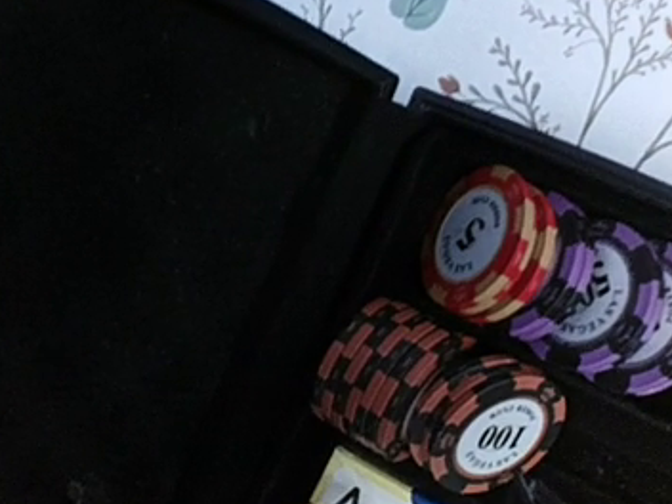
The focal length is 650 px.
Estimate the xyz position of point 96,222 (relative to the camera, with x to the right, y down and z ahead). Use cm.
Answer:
(-5.5, -0.6, 14.3)

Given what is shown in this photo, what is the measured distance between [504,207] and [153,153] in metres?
0.086

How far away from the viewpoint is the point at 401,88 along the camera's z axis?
206mm

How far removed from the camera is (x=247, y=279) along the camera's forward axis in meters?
0.175

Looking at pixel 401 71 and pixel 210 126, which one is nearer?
pixel 210 126

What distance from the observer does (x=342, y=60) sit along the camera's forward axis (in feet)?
0.511

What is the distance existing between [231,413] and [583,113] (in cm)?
13.4

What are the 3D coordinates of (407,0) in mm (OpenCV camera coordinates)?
(25, -83, 206)

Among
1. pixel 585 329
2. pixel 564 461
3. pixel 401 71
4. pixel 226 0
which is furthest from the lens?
pixel 401 71

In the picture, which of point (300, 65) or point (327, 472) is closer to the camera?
point (300, 65)

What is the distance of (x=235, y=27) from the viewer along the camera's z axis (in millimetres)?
142

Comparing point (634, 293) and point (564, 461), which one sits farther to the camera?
point (564, 461)

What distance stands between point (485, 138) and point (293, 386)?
0.084 meters

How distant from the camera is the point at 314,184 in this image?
6.75 inches

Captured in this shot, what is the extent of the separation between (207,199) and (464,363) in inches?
2.99

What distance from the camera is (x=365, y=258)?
169 millimetres

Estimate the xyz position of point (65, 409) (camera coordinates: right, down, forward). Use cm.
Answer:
(-6.9, 4.2, 15.7)

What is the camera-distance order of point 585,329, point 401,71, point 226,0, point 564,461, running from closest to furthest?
point 226,0, point 585,329, point 564,461, point 401,71

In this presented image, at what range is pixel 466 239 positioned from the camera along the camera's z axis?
0.168 metres

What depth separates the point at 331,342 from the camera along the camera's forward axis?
172 millimetres

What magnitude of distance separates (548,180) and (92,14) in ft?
0.385

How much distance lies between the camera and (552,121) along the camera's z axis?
0.609ft
